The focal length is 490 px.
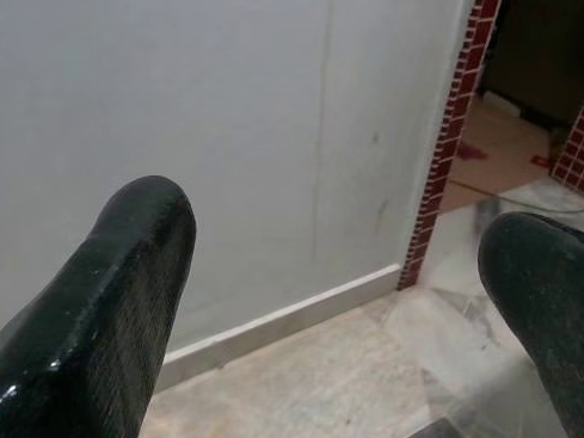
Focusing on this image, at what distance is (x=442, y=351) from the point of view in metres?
1.097

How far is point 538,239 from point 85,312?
7.5 centimetres

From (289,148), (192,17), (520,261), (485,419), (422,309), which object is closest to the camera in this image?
(520,261)

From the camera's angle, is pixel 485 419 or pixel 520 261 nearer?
pixel 520 261

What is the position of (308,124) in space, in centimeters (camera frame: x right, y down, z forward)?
(2.8, -16.0, 81.6)

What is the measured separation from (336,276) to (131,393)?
3.390ft

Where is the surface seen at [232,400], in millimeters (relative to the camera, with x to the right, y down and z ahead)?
(-116, 353, 974)

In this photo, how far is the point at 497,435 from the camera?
953mm

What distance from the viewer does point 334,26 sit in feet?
2.429

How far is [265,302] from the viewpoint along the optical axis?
1013 mm

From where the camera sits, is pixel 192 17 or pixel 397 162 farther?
pixel 397 162

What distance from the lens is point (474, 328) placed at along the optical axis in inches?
45.45

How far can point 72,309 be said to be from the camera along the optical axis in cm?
6.2

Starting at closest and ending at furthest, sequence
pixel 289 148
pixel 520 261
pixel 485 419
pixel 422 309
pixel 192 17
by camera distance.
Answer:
pixel 520 261, pixel 192 17, pixel 289 148, pixel 485 419, pixel 422 309

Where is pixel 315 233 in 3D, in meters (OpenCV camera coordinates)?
(0.047, 0.027, 0.973)

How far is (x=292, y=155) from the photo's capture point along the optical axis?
832 mm

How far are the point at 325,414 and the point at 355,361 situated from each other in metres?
0.144

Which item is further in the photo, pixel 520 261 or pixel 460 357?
pixel 460 357

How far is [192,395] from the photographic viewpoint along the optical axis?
975 millimetres

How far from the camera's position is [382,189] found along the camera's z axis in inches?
39.69

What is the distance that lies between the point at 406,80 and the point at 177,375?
71.3 centimetres

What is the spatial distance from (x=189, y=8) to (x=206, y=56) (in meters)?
0.067

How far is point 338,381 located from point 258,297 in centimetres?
24.3
